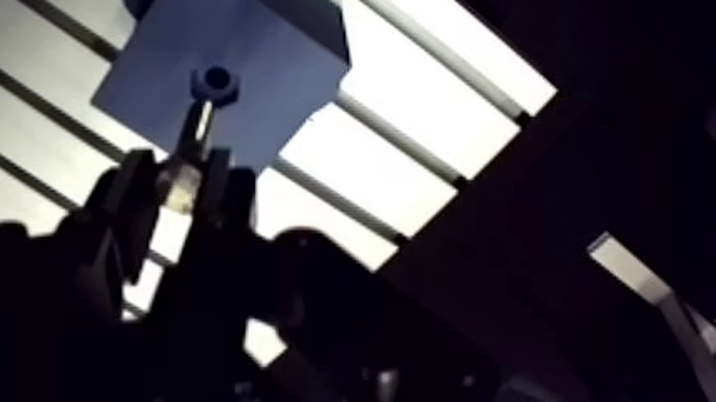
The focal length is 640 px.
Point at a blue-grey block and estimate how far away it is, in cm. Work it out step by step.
Location: (237, 17)
Edges: (149, 9), (312, 114)
Span in the image = √((312 − 149)² + (114 − 9)²) = 194 px
Physical span ≈ 7.3 cm
Depth = focal length × physical span ÷ span in the image = 640 × 7.3 ÷ 194 = 24.1 cm
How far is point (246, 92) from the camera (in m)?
0.242
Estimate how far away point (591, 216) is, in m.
1.532
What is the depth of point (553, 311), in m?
1.707
